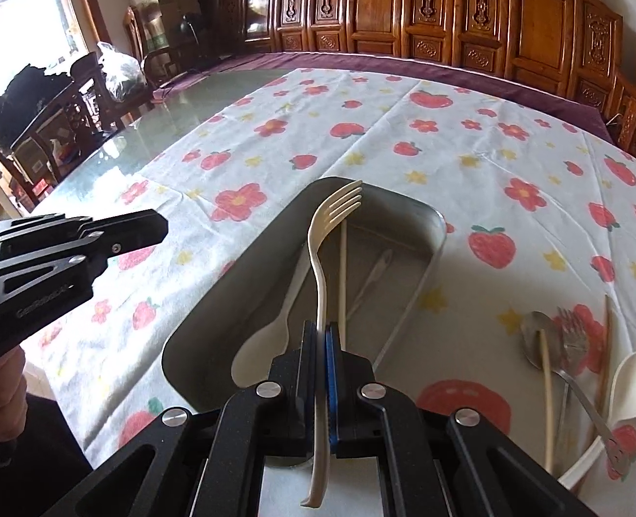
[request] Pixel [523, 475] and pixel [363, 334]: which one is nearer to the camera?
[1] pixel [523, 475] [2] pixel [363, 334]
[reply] 1
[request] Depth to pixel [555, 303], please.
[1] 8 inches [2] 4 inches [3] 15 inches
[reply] 1
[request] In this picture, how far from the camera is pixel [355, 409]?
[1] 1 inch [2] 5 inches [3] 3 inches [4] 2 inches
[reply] 3
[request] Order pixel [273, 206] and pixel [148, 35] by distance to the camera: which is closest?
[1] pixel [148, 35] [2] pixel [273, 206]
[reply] 2
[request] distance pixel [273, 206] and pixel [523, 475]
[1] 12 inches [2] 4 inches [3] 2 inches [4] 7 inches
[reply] 1
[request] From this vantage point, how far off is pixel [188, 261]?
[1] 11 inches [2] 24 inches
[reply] 1
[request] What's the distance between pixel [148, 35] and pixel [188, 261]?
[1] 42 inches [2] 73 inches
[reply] 2
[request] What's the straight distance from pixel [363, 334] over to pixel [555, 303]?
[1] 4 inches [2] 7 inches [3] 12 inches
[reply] 2
